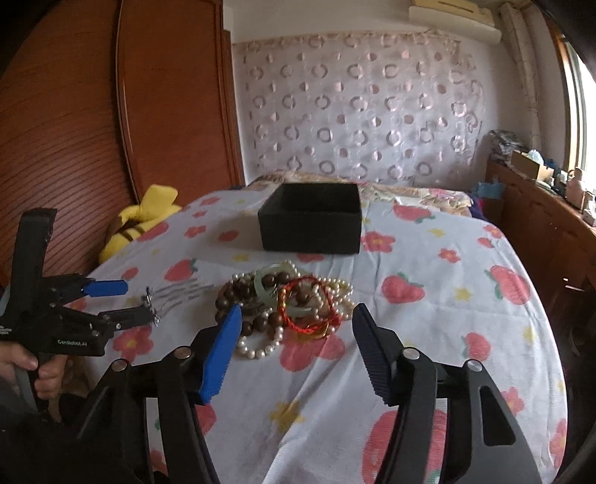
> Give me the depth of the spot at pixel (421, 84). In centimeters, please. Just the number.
135.7
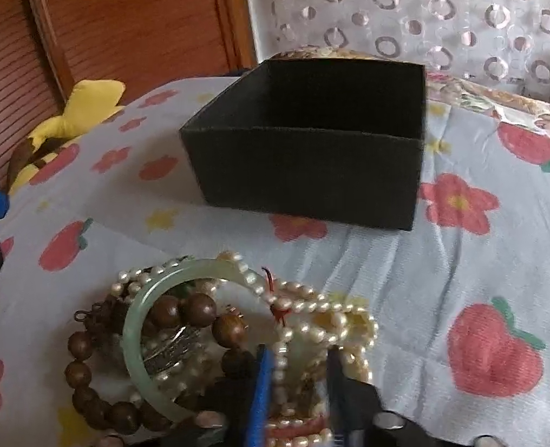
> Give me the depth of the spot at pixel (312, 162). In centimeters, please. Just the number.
16.1
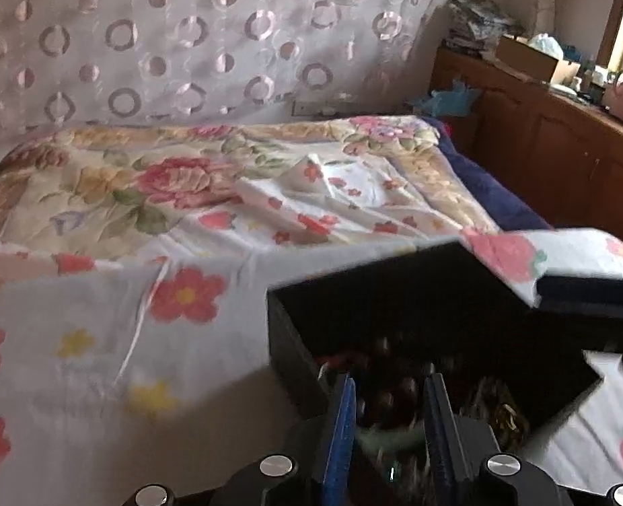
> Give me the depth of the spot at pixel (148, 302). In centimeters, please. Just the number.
26.6
